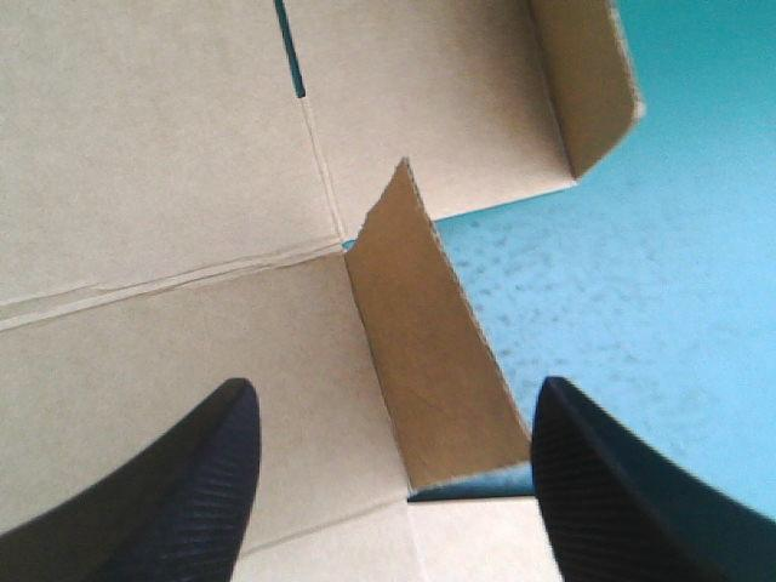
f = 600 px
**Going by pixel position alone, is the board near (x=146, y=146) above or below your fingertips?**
above

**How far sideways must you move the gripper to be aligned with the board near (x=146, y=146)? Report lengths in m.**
left 0.09

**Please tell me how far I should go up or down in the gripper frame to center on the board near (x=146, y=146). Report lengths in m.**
up 0.03

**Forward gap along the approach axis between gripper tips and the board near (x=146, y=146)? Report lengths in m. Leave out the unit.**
0.12

